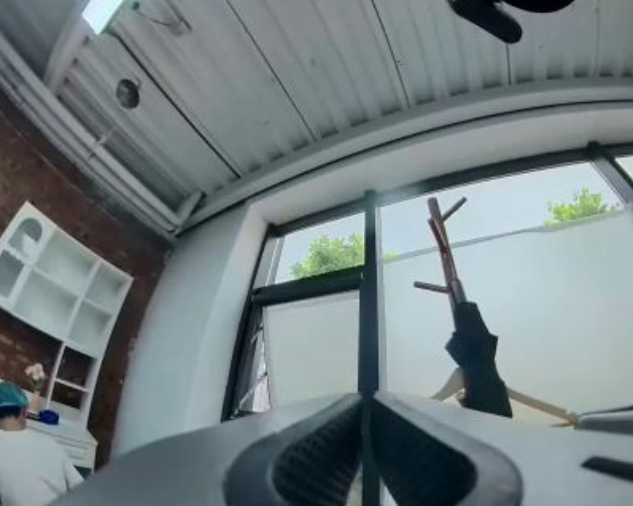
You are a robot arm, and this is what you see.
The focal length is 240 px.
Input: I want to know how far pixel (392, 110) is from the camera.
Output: 143.2 centimeters
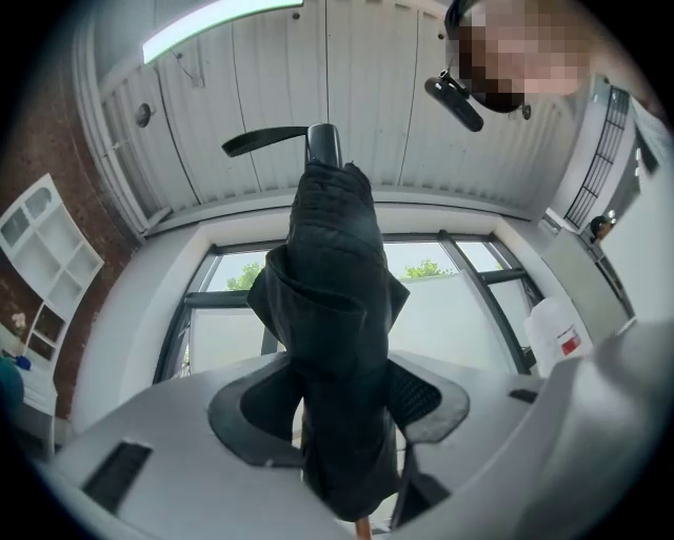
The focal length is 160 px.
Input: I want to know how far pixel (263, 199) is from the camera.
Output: 128.4 centimeters
